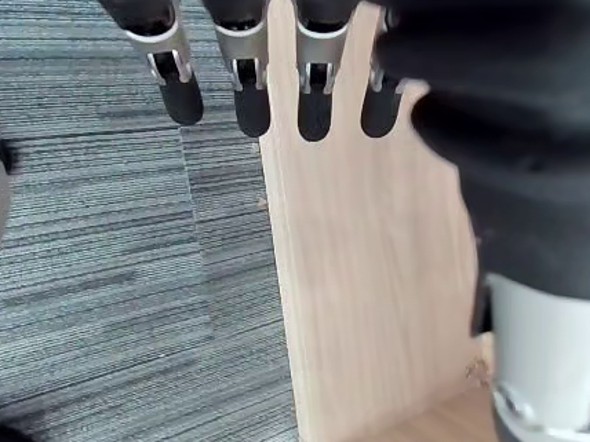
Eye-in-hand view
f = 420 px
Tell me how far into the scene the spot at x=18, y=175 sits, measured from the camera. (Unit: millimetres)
Roughly 515 mm

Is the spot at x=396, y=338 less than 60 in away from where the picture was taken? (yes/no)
Yes

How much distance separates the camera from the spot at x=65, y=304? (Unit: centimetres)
Roughly 54.8 cm

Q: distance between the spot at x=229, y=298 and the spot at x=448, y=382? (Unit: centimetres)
Roughly 42.6 cm

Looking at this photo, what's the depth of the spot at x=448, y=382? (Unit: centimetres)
Roughly 75.6 cm

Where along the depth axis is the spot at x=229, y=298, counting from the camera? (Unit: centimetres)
Roughly 64.4 cm

